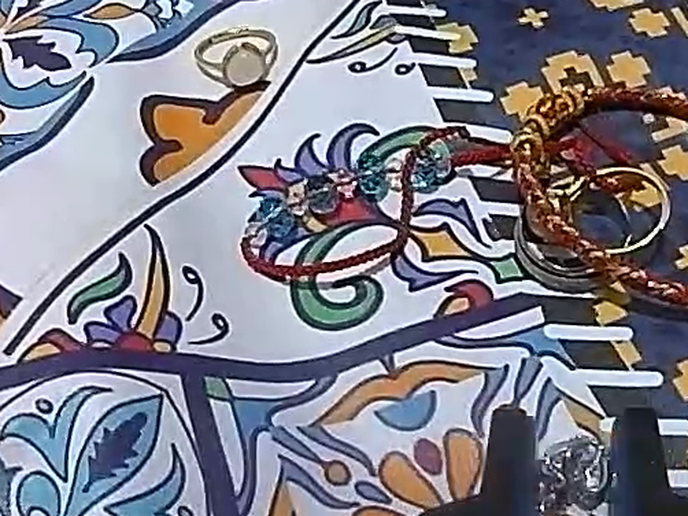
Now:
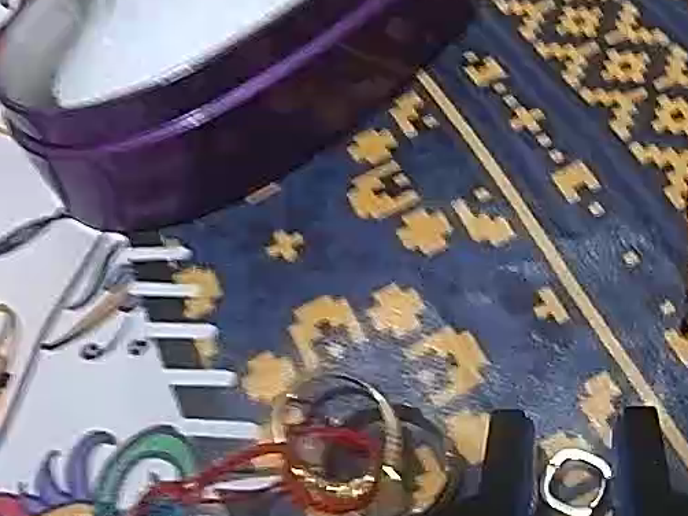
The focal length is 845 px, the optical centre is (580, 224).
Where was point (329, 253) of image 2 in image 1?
[571, 26]
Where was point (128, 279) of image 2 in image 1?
[391, 23]
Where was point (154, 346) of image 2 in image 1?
[418, 69]
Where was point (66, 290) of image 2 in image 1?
[330, 24]
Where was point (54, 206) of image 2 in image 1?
out of view
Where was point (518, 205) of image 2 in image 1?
out of view
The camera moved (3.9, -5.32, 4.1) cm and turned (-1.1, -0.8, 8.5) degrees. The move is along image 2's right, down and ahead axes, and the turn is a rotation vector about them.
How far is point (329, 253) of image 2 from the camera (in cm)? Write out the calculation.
Match in image 1: (571, 26)
Lens distortion: too large to triangulate
Depth by eye ≈ 14.8 cm
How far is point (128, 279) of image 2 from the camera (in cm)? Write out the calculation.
Match in image 1: (391, 23)
Lens distortion: too large to triangulate
Depth by eye ≈ 14.5 cm
